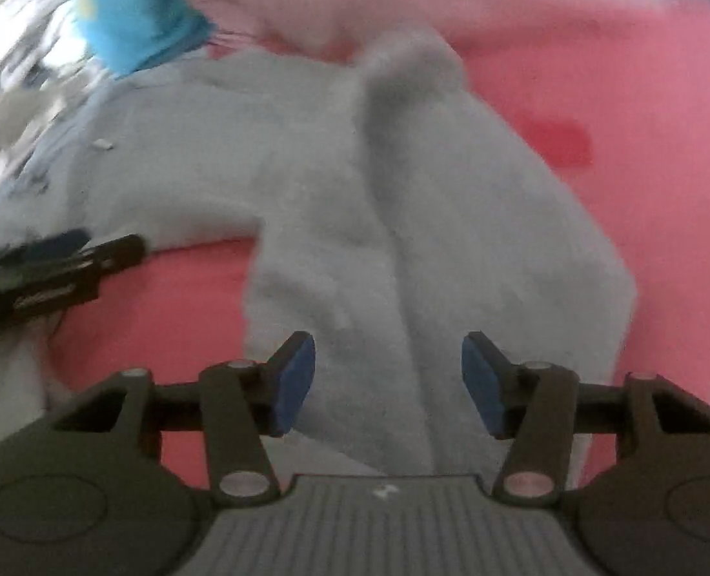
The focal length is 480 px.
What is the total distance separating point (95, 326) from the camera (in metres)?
0.268

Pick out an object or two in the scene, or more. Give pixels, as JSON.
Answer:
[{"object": "grey leg", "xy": [429, 235]}]

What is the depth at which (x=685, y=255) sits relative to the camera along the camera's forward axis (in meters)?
0.159

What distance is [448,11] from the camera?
0.237 m

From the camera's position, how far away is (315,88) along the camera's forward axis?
30.7cm

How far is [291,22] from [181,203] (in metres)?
0.142

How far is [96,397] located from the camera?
3.24 inches

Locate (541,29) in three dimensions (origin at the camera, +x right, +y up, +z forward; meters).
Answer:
(0.107, 0.148, 0.233)

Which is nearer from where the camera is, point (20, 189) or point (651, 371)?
point (651, 371)

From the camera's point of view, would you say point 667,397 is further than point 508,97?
No

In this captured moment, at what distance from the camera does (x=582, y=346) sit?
152 millimetres

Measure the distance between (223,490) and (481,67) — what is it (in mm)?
273

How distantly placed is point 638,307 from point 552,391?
0.101m

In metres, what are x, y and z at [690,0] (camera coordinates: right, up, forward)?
(0.214, 0.181, 0.210)

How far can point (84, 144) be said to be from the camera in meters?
0.441

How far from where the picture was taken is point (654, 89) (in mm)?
219

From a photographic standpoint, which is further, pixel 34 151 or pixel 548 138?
pixel 34 151

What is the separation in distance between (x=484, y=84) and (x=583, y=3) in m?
0.081
